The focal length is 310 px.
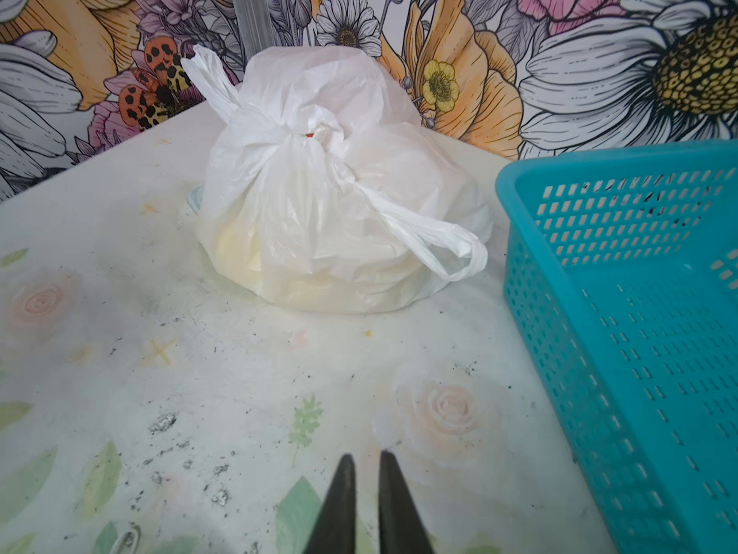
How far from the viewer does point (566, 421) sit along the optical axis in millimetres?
210

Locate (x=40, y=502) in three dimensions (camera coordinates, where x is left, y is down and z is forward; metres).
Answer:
(0.218, 0.140, 0.195)

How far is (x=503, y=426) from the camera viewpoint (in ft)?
0.735

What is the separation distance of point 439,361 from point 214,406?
180 millimetres

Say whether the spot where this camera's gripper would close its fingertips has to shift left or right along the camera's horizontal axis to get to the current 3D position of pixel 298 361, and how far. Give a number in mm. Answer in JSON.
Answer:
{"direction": "left", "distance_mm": 57}

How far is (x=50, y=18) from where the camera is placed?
1.250 ft

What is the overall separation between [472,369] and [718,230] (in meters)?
0.258

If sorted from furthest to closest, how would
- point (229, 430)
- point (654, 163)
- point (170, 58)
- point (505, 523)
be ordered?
point (170, 58)
point (654, 163)
point (229, 430)
point (505, 523)

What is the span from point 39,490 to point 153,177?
0.324m

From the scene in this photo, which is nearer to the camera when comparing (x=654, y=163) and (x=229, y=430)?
(x=229, y=430)

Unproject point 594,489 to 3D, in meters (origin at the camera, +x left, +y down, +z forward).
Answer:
(-0.142, 0.126, 0.190)

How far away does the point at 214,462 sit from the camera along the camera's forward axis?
20.9 centimetres

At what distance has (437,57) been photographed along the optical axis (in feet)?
1.431

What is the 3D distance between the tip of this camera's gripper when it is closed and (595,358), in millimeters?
123

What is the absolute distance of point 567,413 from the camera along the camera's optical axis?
0.206 m

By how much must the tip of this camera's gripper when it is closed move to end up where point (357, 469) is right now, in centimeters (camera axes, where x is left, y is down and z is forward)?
(0.6, 6.9, 11.6)

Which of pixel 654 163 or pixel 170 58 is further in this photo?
pixel 170 58

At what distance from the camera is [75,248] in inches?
12.84

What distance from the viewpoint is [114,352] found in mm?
257

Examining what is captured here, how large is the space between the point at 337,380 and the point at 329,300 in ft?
0.207

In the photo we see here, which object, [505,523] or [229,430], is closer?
[505,523]

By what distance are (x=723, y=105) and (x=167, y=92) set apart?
703 millimetres

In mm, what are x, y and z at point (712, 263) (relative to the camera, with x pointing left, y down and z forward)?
(-321, -12, 294)

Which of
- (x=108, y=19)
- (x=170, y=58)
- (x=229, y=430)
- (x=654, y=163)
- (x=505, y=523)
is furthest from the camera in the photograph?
(x=170, y=58)

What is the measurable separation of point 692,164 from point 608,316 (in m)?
0.125

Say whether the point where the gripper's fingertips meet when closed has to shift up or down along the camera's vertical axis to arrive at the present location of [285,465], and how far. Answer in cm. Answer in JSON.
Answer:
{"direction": "down", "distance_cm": 6.8}

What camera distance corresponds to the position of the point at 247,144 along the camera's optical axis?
0.798 feet
